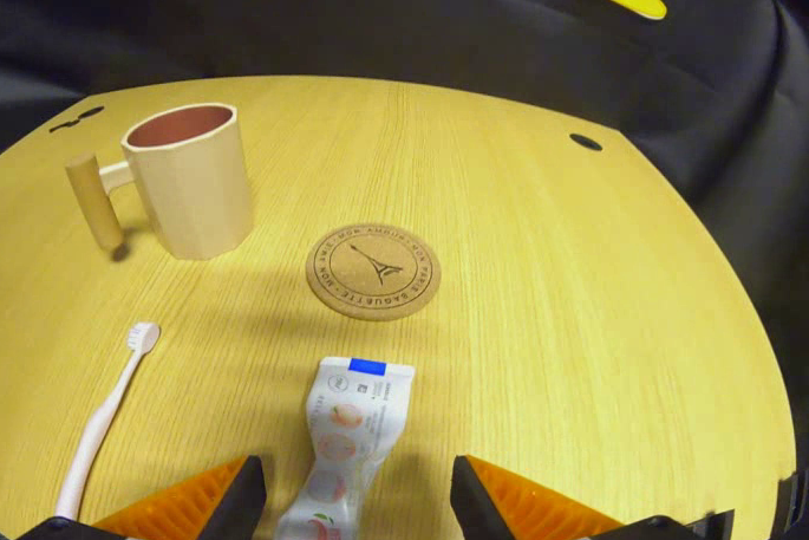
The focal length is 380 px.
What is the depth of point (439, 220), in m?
0.293
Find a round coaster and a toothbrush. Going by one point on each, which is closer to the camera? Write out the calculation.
Round coaster: pixel (373, 268), depth: about 25.2 cm
Toothbrush: pixel (143, 333), depth: about 19.9 cm
Depths: 19.9 < 25.2
Answer: toothbrush
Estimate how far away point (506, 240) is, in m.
0.280
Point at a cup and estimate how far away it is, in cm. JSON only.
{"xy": [184, 156], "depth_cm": 18.7}
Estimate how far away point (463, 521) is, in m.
0.114
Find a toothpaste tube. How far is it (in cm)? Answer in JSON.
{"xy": [358, 398], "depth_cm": 17.3}
